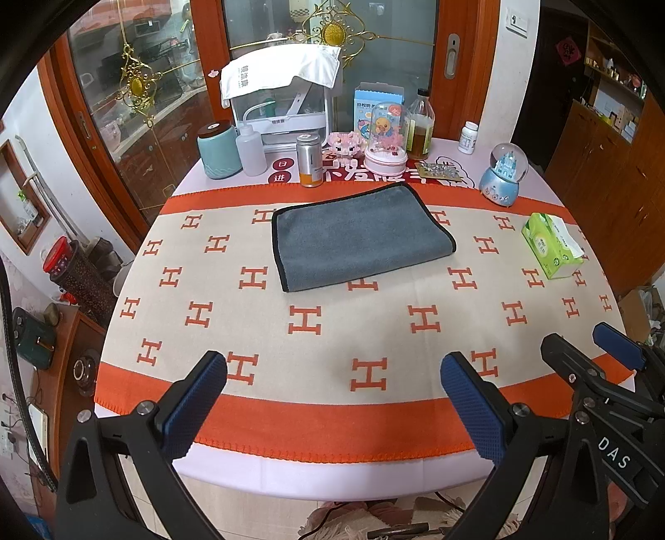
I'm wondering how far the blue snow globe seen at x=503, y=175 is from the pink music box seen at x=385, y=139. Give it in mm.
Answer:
Taking depth into account, the pink music box seen at x=385, y=139 and the blue snow globe seen at x=503, y=175 are 291mm apart.
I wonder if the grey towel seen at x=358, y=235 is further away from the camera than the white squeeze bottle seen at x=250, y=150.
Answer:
Nope
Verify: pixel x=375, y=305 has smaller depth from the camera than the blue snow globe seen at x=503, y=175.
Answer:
Yep
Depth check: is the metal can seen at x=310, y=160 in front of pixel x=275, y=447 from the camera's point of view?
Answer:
Nope
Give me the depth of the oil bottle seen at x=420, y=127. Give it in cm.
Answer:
Looking through the camera, the oil bottle seen at x=420, y=127 is about 52.0cm away.
